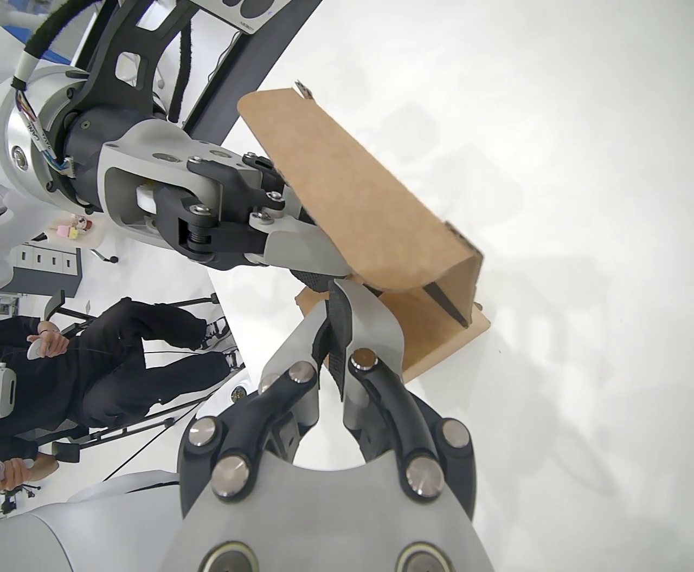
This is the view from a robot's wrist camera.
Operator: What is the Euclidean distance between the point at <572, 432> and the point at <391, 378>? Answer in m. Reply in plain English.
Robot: The point at <572, 432> and the point at <391, 378> are 0.177 meters apart.
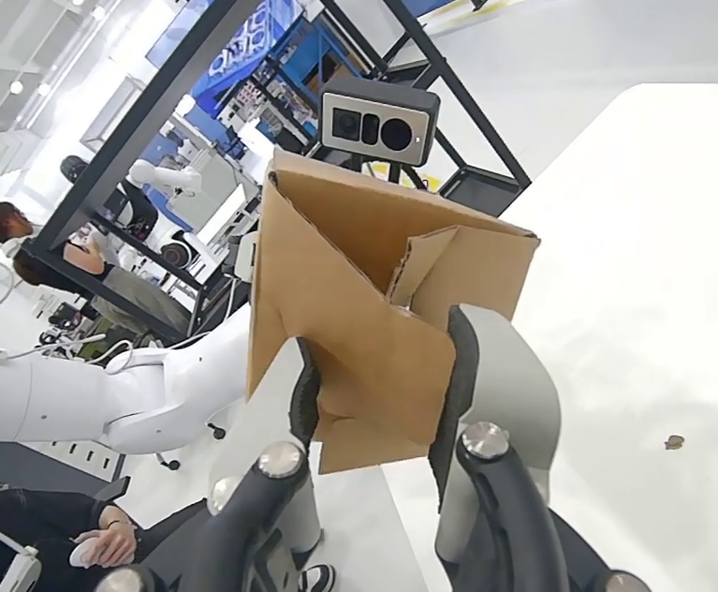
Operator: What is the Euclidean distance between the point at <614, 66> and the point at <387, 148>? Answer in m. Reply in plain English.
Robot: The point at <614, 66> and the point at <387, 148> are 1.741 meters apart.
